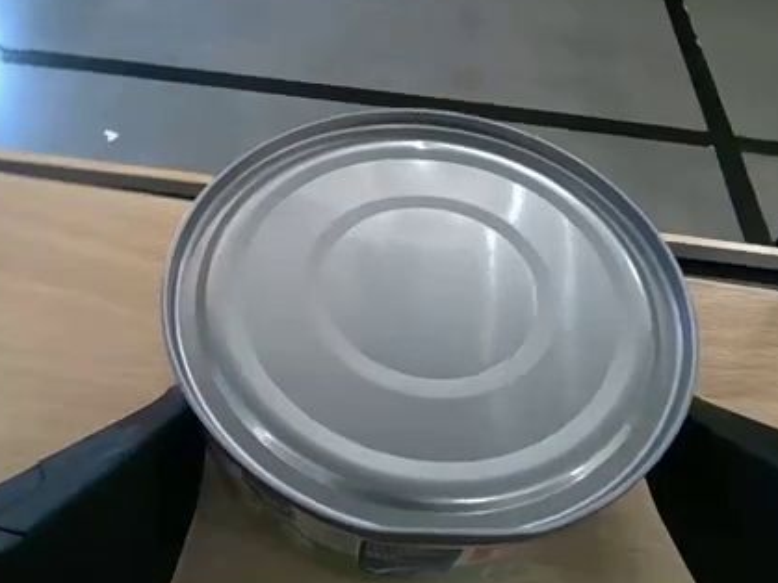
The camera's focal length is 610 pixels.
how far to the can at 431,342 from the fingertips 0.021 m
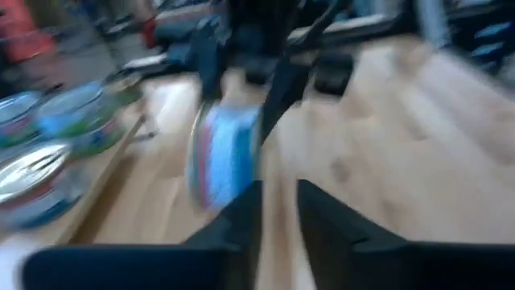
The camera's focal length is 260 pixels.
how far to the can at 42,185 from the fingertips 0.245 m
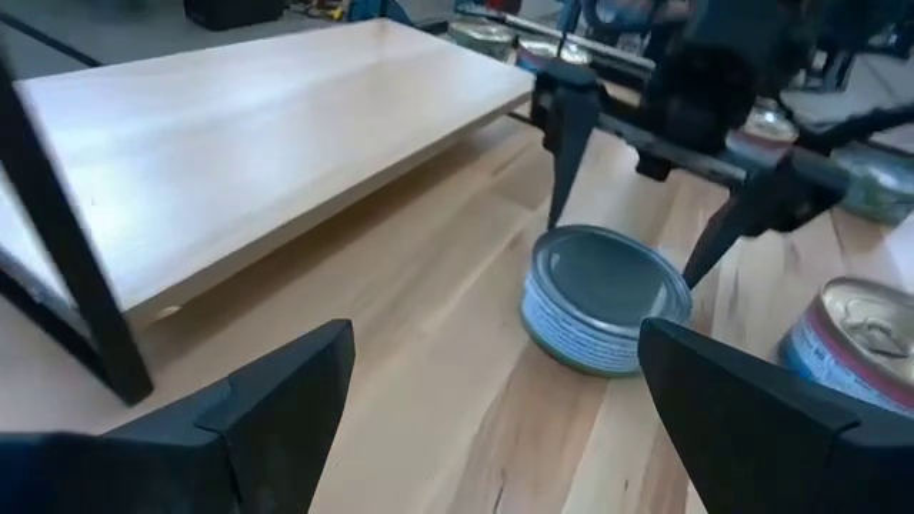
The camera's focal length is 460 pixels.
how far to the can at 601,283 from the fingertips 0.141 m
